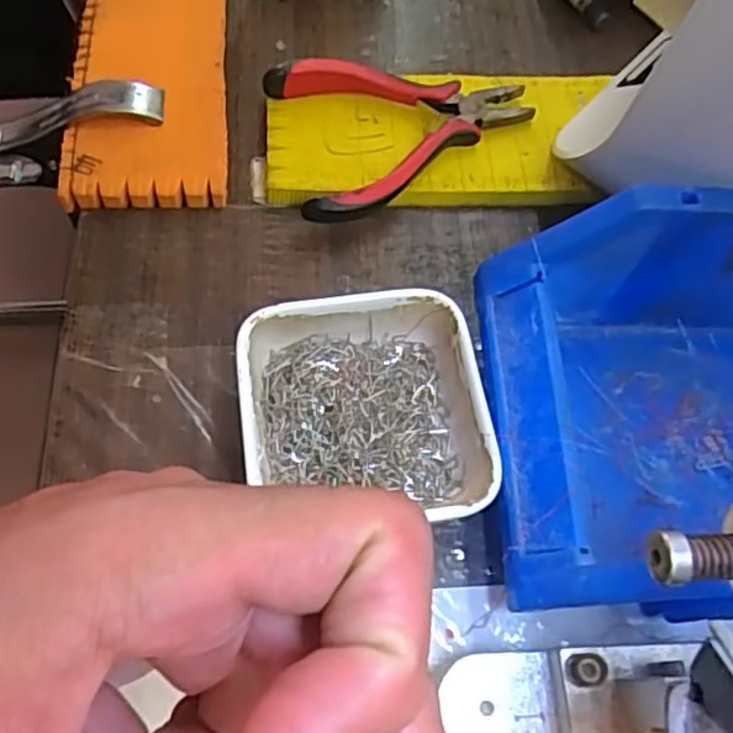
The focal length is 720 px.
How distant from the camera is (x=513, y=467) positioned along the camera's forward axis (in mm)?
237

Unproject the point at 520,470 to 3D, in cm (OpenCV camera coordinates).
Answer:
(4.9, 3.3, 23.6)

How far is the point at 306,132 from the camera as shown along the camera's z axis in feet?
1.017

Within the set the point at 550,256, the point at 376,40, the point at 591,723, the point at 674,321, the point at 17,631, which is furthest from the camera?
the point at 376,40

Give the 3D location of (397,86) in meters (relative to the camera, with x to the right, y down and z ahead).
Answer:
(0.013, -0.121, 0.307)

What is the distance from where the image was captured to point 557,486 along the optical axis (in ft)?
0.738

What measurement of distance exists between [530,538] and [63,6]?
564 millimetres

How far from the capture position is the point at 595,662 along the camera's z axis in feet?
0.715

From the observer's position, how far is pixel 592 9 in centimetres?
36.2

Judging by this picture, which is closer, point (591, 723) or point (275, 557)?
point (275, 557)

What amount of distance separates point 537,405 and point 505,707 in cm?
9.0

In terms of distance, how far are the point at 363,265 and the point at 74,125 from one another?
5.42 inches

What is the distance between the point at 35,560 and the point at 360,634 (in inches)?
1.77

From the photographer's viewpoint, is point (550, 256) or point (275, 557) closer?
point (275, 557)

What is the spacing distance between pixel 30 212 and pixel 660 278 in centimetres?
95.9

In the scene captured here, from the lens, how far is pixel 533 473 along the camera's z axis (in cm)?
23.3

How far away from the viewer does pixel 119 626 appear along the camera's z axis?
0.321 feet

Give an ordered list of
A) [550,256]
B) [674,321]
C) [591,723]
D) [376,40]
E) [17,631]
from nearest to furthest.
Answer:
[17,631]
[591,723]
[550,256]
[674,321]
[376,40]

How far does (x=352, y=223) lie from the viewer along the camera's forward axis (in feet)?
0.997

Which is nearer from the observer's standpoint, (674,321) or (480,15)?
(674,321)

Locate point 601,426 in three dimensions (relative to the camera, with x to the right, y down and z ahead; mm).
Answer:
(87, 22, 272)

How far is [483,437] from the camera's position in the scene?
241 millimetres
